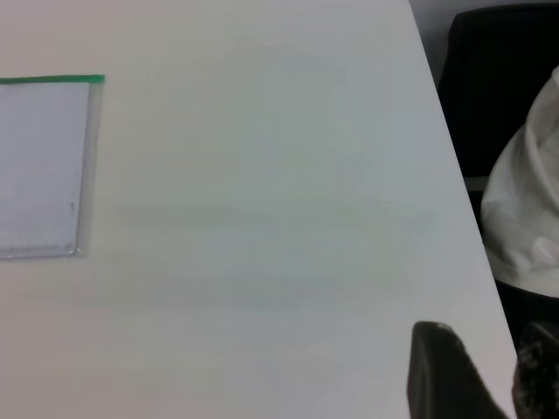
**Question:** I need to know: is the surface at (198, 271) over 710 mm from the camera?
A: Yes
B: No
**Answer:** B

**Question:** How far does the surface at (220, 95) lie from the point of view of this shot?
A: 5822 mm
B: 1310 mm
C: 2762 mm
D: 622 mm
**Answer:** D

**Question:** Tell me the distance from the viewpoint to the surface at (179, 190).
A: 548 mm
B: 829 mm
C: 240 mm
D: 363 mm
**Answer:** A

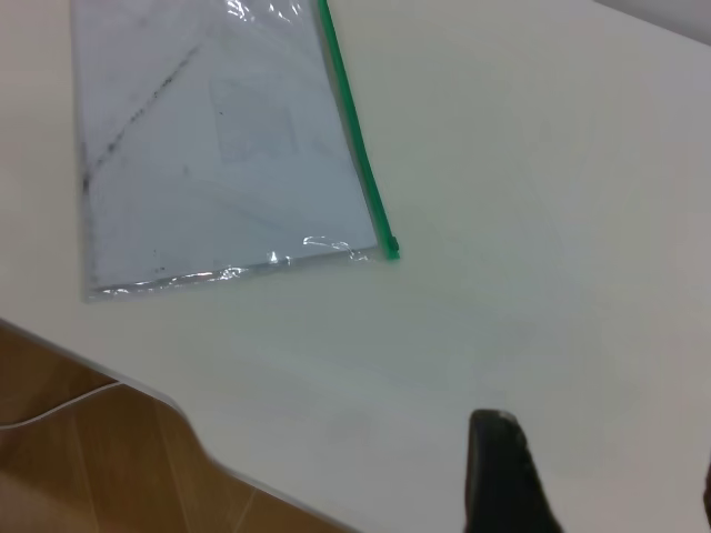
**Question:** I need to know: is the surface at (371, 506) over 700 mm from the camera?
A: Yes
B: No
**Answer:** B

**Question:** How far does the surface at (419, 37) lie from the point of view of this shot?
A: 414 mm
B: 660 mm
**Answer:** B

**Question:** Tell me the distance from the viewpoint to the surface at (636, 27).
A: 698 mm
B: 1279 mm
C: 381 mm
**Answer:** A

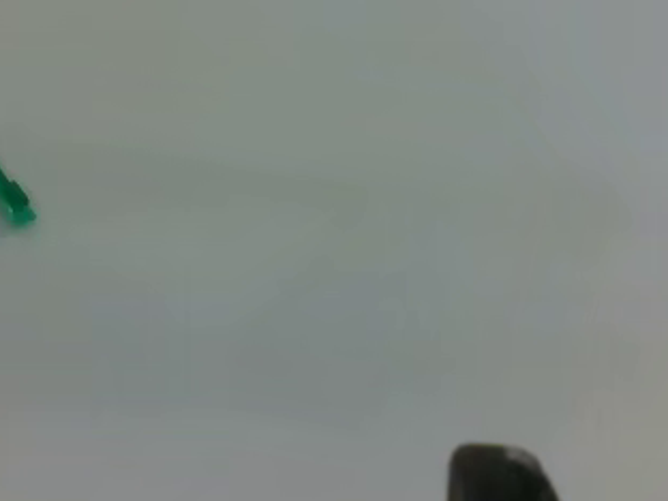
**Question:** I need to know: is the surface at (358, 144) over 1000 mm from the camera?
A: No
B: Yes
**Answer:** A

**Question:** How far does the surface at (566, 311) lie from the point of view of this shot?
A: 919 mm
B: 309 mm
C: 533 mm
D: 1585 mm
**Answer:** C

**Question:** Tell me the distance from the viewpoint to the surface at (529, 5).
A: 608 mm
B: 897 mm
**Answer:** A

